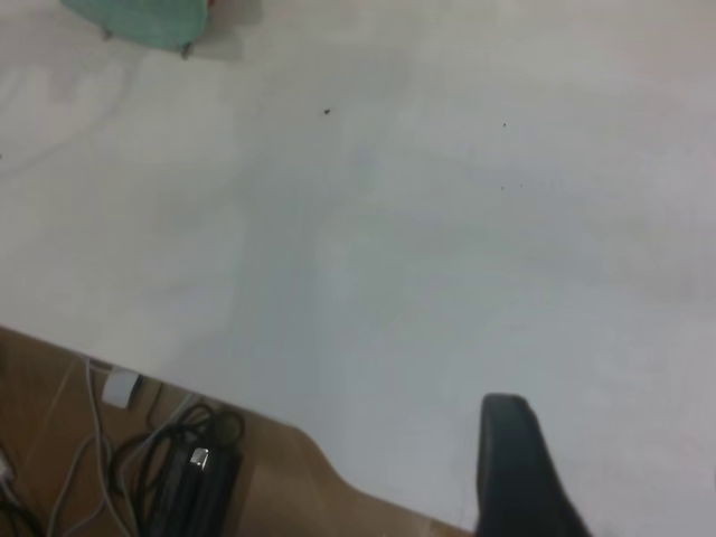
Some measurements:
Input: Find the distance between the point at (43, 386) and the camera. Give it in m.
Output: 1.65 m
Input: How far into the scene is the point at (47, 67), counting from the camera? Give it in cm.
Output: 62 cm
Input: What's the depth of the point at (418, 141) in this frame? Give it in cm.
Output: 52 cm
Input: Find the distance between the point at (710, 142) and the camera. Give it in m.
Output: 0.47 m
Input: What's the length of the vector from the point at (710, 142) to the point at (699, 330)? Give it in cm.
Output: 14 cm
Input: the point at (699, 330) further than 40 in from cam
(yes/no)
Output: No
